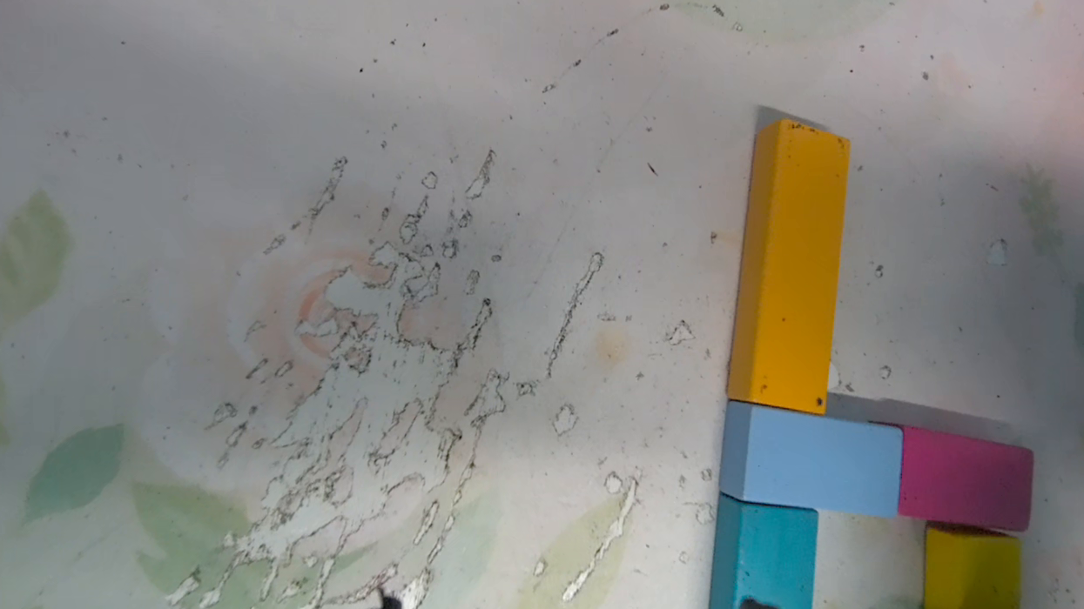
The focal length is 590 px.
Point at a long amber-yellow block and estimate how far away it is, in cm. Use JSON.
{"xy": [798, 174], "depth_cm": 19.6}
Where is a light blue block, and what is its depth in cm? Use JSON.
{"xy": [792, 457], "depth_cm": 18.8}
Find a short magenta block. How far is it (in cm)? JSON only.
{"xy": [966, 482], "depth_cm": 20.6}
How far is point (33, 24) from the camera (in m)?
0.15
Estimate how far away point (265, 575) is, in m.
0.16
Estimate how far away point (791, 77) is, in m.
0.21
